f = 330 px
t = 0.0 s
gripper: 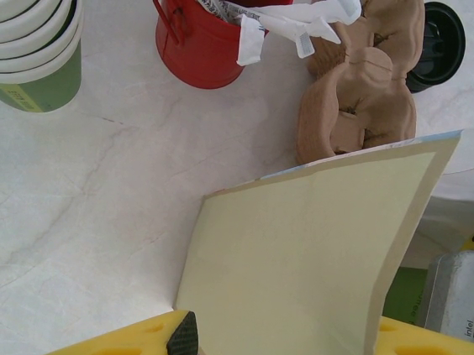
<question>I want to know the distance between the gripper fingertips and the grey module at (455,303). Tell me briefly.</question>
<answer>About 7.5 cm from the grey module at (455,303).</answer>
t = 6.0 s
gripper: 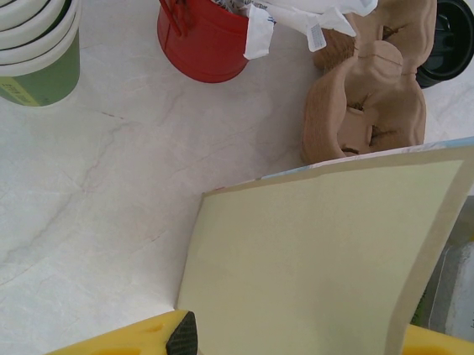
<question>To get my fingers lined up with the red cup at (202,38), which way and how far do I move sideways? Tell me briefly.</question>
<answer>Something like 4.6 cm to the left.</answer>
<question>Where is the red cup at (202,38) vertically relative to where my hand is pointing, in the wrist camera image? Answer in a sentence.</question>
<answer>I'd say 7.5 cm up.</answer>
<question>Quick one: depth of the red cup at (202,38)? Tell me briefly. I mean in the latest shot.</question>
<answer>24.2 cm from the camera.</answer>
